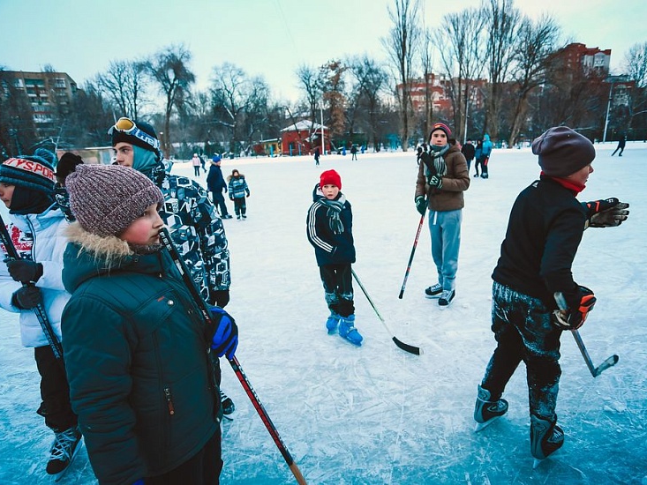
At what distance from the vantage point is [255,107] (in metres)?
50.8

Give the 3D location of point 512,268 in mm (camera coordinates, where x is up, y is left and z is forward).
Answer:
(-136, -993, 1802)

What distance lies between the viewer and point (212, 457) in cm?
145

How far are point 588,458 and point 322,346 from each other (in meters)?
1.94

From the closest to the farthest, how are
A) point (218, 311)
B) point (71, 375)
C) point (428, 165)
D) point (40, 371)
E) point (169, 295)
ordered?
point (71, 375) → point (169, 295) → point (218, 311) → point (40, 371) → point (428, 165)

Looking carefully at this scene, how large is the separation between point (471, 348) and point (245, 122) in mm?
53245

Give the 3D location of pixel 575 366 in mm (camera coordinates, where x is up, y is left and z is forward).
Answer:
(-952, -1933, 2627)

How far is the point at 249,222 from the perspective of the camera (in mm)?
8276

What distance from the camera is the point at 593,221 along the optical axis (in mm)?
1823

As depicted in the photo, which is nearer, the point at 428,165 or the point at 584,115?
the point at 428,165

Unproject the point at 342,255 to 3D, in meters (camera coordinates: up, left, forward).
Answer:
(-0.11, -0.17, 3.01)

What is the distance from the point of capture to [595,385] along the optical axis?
2.41m

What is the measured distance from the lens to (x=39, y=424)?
2.44m

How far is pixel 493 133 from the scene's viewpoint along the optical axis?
127ft

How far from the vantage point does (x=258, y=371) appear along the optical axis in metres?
2.82

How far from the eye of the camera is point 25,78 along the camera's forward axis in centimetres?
6529

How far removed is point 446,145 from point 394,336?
1.99m

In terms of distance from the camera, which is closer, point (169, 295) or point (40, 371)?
point (169, 295)

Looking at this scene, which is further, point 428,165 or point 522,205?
point 428,165

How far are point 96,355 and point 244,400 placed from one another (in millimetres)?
1752

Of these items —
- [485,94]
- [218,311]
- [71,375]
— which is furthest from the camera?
[485,94]

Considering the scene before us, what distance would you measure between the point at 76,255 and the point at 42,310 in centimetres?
123

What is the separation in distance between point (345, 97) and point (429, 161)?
4941cm
